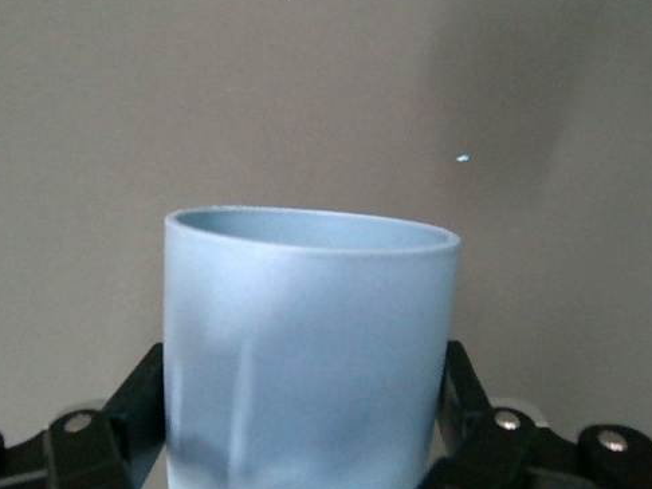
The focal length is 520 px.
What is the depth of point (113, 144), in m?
0.356
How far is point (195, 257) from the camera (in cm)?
11.8
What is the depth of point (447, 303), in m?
0.184
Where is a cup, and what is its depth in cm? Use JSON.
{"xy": [307, 316], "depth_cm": 10.8}
